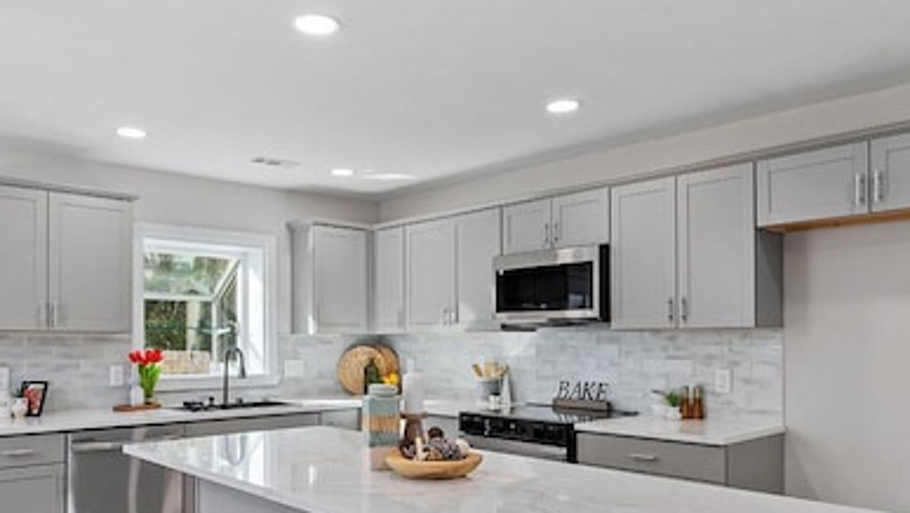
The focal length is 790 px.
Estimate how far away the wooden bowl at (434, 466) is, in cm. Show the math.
Endpoints: (384, 463), (482, 461)
True span ≈ 28.2 cm
Span in the image = √((482 − 384)² + (463 − 461)²) = 98 px
Depth = focal length × true span ÷ span in the image = 790 × 28.2 ÷ 98 = 227.3 cm
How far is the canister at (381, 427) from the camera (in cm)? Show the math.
Endpoints: (382, 384), (381, 469)
True span ≈ 27.8 cm
Span in the image = √((382 − 381)² + (469 − 384)²) = 85 px
Depth = focal length × true span ÷ span in the image = 790 × 27.8 ÷ 85 = 258.4 cm
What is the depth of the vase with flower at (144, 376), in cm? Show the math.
Endpoints: (144, 348), (151, 405)
True span ≈ 34.0 cm
Span in the image = √((151 − 144)² + (405 − 348)²) = 57 px
Depth = focal length × true span ÷ span in the image = 790 × 34.0 ÷ 57 = 471.2 cm
